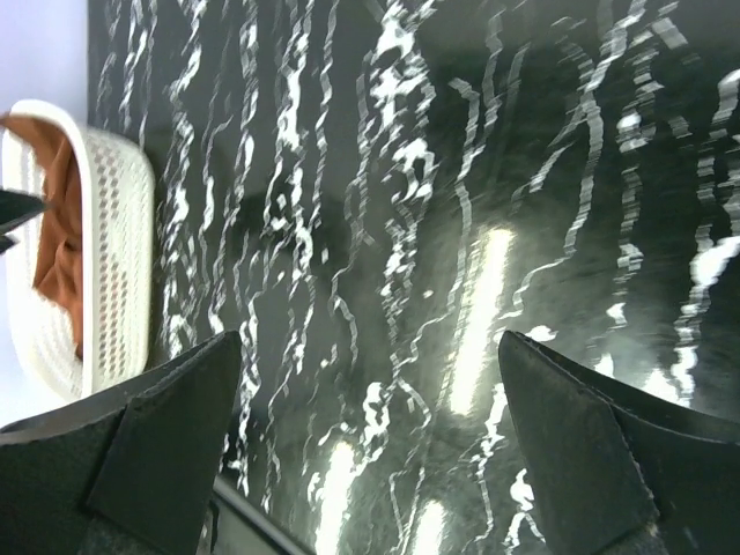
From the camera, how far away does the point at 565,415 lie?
0.098 metres

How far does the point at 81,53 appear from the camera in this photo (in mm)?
604

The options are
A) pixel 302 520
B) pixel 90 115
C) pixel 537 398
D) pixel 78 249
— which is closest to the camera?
pixel 537 398

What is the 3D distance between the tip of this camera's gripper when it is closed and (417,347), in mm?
197

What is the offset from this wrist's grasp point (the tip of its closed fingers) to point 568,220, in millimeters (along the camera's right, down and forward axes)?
(117, -56, 118)

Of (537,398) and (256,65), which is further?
(256,65)

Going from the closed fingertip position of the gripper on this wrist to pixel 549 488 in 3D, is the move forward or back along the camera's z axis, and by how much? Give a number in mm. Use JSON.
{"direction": "back", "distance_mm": 41}

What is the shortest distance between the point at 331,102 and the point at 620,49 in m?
0.207

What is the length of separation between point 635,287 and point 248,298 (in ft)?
1.115

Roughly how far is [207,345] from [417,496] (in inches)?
11.29

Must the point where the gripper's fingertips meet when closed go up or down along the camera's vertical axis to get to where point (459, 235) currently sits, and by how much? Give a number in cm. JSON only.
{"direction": "up", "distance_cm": 5.2}

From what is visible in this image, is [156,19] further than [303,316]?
Yes

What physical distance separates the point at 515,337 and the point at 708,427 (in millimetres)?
67

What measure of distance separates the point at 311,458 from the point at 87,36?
607 mm

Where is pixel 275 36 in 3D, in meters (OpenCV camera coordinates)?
(-0.086, -0.213, 0.389)

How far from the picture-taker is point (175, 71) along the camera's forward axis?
0.481 meters

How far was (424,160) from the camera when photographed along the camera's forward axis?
1.045 feet

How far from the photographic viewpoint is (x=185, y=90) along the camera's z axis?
1.556 feet

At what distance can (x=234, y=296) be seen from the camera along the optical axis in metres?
0.466

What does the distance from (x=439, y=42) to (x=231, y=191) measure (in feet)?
0.809

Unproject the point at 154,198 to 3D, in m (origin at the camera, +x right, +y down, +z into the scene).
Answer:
(-0.262, -0.100, 0.535)

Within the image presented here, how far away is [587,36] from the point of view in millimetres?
250

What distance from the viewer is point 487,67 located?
0.285 meters

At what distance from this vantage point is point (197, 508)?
0.111 m

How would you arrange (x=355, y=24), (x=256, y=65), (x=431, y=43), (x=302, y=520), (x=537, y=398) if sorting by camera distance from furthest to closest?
(x=302, y=520)
(x=256, y=65)
(x=355, y=24)
(x=431, y=43)
(x=537, y=398)

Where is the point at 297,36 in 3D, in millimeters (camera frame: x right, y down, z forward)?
(-64, -205, 374)

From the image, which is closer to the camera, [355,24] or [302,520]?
[355,24]
